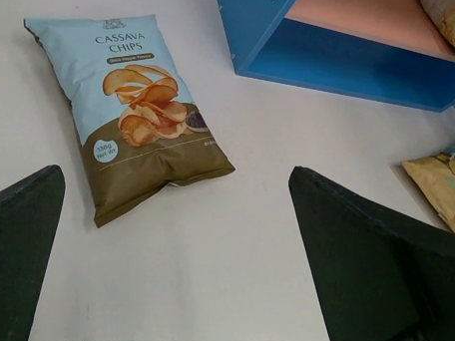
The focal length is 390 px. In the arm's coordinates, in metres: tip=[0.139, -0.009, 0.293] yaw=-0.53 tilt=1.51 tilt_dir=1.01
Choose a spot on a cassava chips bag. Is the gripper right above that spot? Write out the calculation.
Cassava chips bag: pixel (129, 110)
Spot straight below the gripper: (75, 319)
Gap right in the picture ~ 0.016 m
Gap up in the picture ~ 0.204 m
Picture right, in the arm's axes = (cos(yaw), sin(yaw)) = (cos(-0.53), sin(-0.53)) = (0.863, -0.506)
Picture up, in the arm's axes = (-sin(yaw), cos(yaw)) = (0.506, 0.863)
Move = gap right * picture right + gap up * picture up = 0.016 * (0.863, -0.506) + 0.204 * (0.506, 0.863) = (0.117, 0.168) m
New position = tip + move = (0.139, -0.009) + (0.117, 0.168) = (0.256, 0.159) m
Distance to move = sqrt(0.117**2 + 0.168**2) = 0.205 m
Lined up (within 0.02 m)? 0.205 >= 0.02, so no
